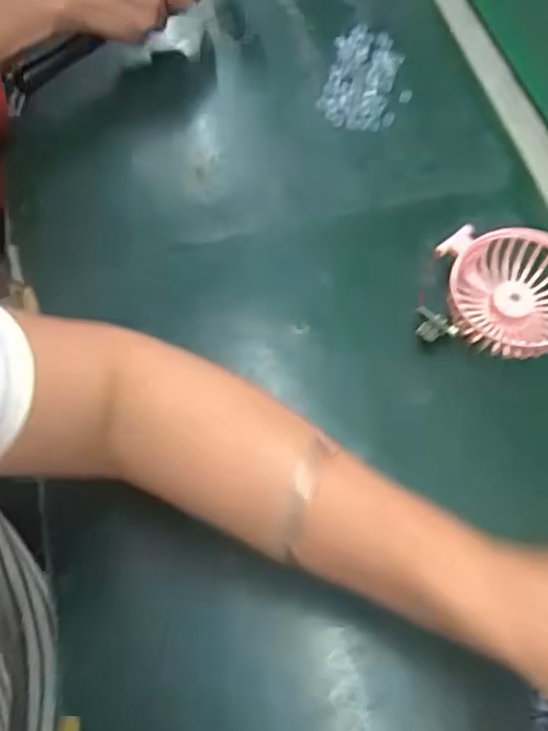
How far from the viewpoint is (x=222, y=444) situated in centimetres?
28.3

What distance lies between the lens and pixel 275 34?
605mm

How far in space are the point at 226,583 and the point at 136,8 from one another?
1.521ft

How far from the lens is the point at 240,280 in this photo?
0.482 m

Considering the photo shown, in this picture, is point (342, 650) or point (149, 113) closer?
point (342, 650)

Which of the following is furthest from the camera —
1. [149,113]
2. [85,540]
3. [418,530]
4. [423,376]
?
[149,113]

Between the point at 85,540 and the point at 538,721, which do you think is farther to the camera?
the point at 85,540

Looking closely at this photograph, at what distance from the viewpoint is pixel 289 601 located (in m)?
0.365

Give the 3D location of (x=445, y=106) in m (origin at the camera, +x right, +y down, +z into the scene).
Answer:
(0.144, -0.217, 0.543)

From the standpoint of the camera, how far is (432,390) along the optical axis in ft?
1.377

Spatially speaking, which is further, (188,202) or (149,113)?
(149,113)

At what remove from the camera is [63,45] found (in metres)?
0.530

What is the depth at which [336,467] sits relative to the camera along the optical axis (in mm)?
279

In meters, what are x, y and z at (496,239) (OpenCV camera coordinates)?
(0.153, -0.086, 0.438)

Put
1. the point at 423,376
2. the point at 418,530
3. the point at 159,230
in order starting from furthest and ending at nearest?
1. the point at 159,230
2. the point at 423,376
3. the point at 418,530

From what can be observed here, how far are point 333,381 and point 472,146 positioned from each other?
0.235 m

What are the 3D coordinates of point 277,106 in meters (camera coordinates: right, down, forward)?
(0.003, -0.223, 0.557)

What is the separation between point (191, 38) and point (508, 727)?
2.009 feet

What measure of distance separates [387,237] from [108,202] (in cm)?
22.4

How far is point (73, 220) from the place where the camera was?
1.658 ft

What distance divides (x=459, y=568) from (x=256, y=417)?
110 mm

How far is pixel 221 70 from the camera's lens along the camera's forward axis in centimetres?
59.4

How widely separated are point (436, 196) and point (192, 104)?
0.239 metres
